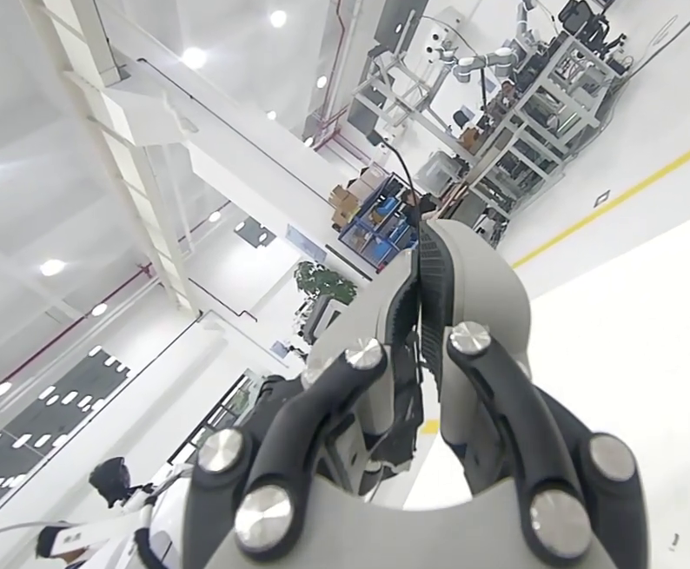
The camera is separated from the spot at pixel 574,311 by 1.8 ft.
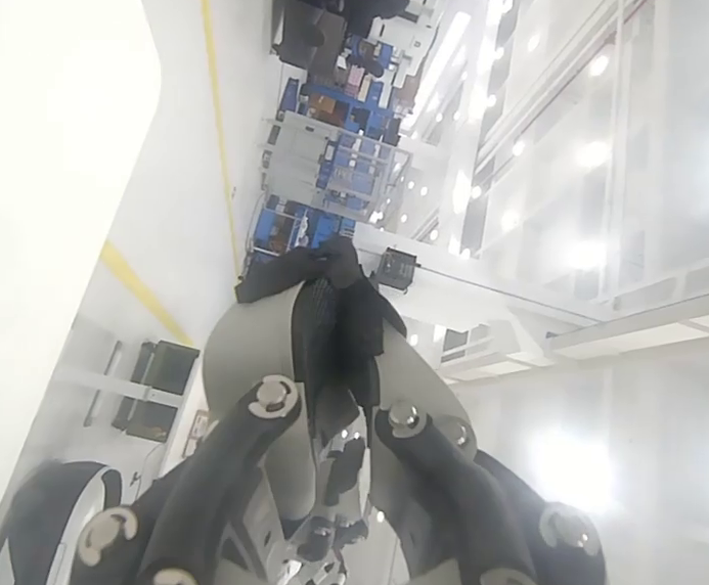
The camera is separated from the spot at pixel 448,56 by 20.6 ft.
